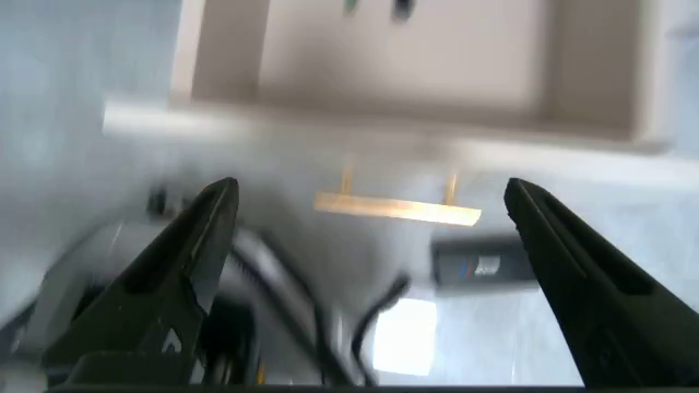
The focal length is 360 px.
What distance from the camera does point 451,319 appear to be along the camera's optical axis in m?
0.818

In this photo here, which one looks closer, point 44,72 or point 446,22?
point 446,22

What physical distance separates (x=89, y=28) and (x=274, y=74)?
74.0 centimetres

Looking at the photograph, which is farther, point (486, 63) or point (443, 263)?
point (443, 263)

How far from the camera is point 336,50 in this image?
1.335 ft

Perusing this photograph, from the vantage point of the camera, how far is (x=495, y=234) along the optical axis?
2.600 feet

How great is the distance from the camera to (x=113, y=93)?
83.8 centimetres

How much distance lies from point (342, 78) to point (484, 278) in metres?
0.611

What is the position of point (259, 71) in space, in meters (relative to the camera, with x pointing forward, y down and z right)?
(0.400, -0.140, -0.099)

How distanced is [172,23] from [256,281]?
2.205 ft

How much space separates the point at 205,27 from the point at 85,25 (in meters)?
0.813

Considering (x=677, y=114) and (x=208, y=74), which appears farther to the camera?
(x=677, y=114)

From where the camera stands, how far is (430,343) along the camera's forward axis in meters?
0.826

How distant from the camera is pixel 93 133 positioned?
0.834 metres

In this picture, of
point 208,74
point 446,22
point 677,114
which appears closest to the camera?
point 208,74

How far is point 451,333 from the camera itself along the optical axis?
82.1cm

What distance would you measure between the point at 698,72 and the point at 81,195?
54.99 inches

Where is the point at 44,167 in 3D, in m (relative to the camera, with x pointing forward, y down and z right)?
(0.840, -0.068, -0.718)

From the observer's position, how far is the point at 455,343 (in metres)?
0.821

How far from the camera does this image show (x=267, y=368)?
1.844ft

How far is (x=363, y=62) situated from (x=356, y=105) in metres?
0.049

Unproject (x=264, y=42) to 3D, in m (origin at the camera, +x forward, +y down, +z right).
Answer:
(0.403, -0.175, -0.093)

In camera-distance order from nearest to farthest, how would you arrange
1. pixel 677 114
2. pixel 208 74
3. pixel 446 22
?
pixel 208 74
pixel 446 22
pixel 677 114
